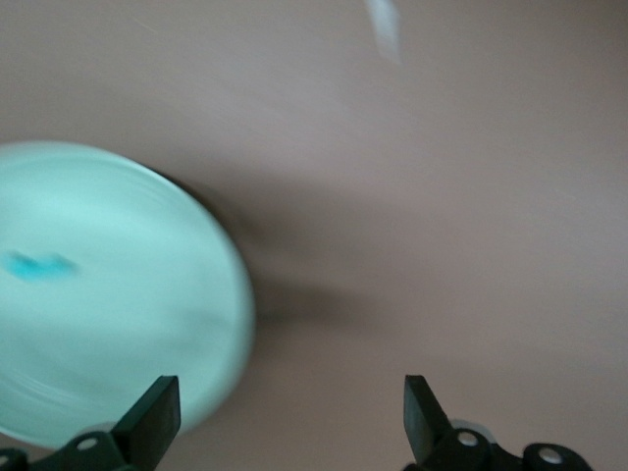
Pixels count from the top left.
Please report the distance between the lens and the green plate at x=118, y=294. In centimeters, please.
25.2
Is point x=602, y=428 or point x=611, y=197 the nearer one?
point x=611, y=197
How far back is point x=551, y=381 relative to point x=456, y=161, as seen by the camera, in centimeters?
5.1
